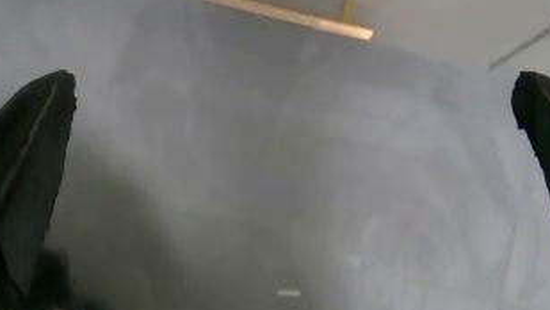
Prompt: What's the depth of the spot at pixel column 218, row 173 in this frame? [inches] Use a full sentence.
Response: Relative to the camera, the spot at pixel column 218, row 173 sits at a depth of 27 in.

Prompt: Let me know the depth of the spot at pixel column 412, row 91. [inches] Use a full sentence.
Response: The spot at pixel column 412, row 91 has a depth from the camera of 27 in.

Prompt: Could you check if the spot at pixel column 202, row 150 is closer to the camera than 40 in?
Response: Yes

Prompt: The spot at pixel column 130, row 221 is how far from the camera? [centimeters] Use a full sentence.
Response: The range from the camera to the spot at pixel column 130, row 221 is 70 cm.

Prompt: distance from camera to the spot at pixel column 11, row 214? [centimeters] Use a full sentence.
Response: The spot at pixel column 11, row 214 is at a depth of 10 cm.

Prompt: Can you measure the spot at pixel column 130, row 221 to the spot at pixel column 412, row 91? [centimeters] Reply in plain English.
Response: Straight-line distance, the spot at pixel column 130, row 221 to the spot at pixel column 412, row 91: 37 cm.

